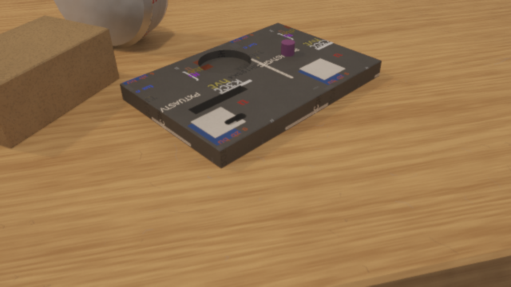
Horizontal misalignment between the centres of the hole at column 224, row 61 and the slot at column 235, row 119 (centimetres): 7.2
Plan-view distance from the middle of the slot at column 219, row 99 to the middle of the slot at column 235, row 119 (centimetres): 2.4
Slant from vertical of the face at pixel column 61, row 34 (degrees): 90
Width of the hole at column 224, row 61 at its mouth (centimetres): 3.6
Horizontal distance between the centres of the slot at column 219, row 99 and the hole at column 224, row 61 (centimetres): 5.0
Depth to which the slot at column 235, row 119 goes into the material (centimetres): 0.4
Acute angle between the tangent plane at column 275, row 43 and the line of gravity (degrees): 90
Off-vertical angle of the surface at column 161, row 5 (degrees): 14
